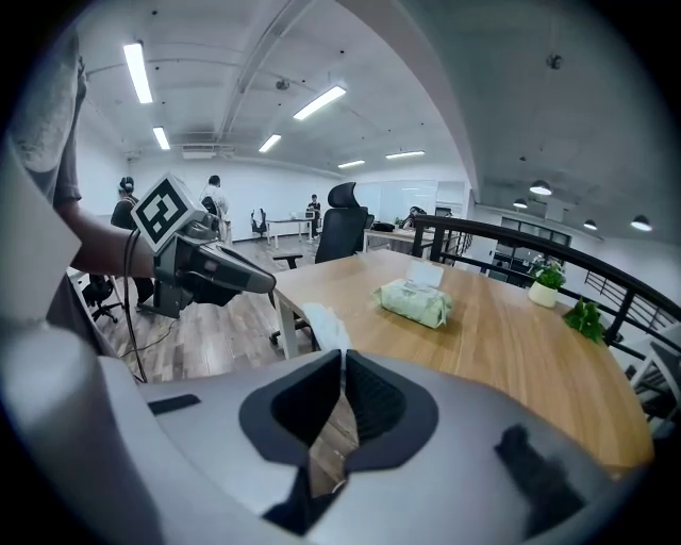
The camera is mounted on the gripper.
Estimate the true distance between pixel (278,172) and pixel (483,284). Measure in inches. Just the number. 245.4
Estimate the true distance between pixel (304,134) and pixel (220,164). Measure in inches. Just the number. 107.7
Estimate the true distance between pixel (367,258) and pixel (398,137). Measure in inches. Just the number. 207.1
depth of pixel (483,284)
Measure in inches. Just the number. 21.8
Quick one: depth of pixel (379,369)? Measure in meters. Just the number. 0.078
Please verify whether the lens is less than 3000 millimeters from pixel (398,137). no
